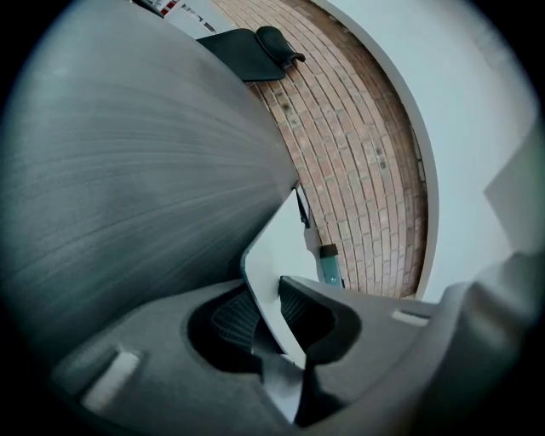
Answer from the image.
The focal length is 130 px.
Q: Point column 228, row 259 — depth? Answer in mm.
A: about 101 millimeters
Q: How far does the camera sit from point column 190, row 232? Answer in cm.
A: about 7.6 centimeters
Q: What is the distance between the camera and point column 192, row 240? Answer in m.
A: about 0.076 meters
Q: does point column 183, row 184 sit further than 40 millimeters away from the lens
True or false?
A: true
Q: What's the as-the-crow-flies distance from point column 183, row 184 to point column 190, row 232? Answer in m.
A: about 0.035 meters
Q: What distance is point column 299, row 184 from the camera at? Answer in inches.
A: about 20.7 inches
